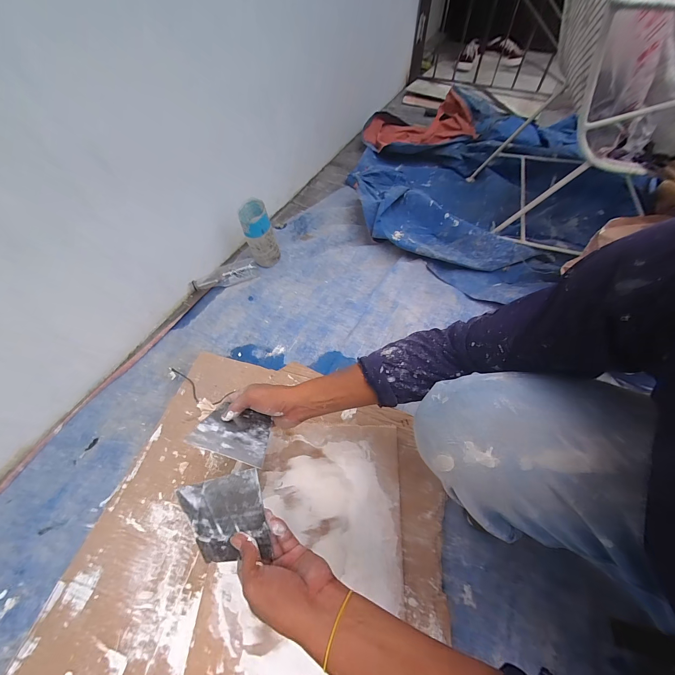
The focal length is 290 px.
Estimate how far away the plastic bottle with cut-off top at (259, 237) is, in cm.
81.9
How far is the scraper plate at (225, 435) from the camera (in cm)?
41.0
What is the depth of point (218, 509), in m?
0.349
